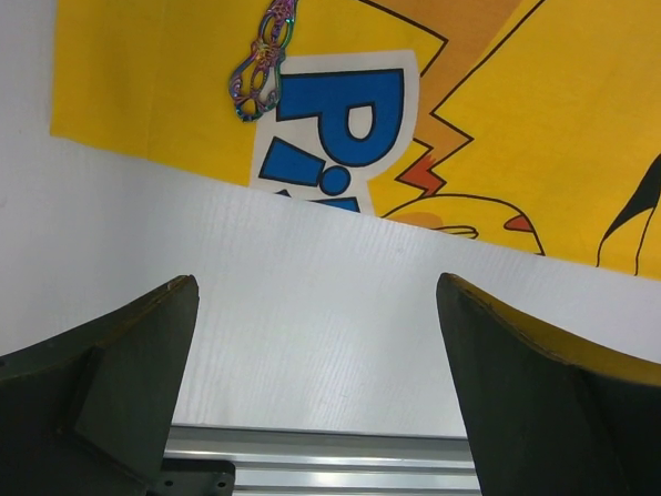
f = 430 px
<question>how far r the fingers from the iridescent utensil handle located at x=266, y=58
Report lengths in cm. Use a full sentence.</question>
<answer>The gap from the gripper tips to the iridescent utensil handle located at x=266, y=58 is around 11.8 cm.</answer>
